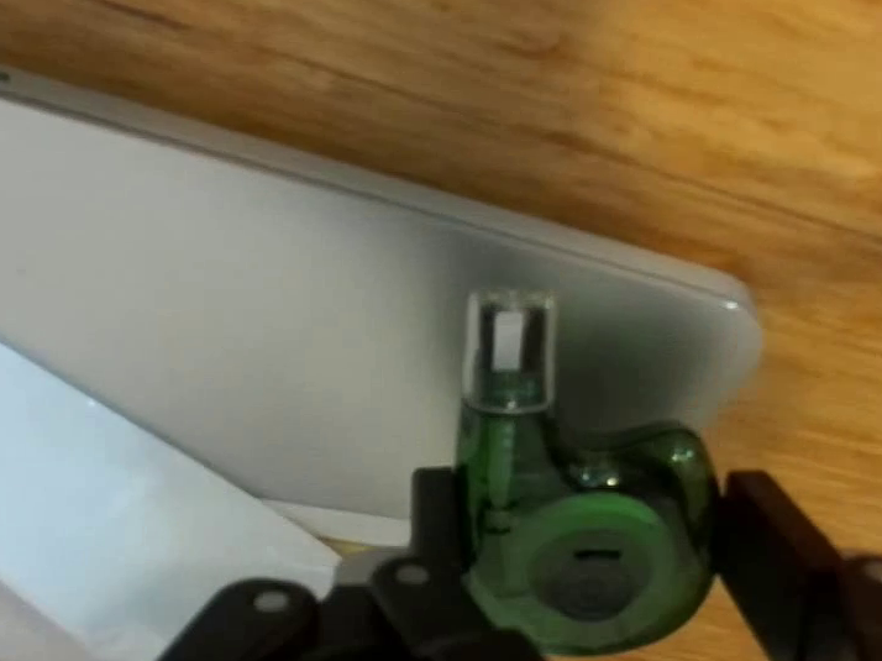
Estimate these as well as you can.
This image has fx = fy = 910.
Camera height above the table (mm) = 141
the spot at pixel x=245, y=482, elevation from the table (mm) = 17
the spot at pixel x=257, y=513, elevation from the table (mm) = 22
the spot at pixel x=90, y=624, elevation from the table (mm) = 53
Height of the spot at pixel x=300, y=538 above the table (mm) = 22
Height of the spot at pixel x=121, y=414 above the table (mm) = 17
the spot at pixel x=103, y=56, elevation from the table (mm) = 0
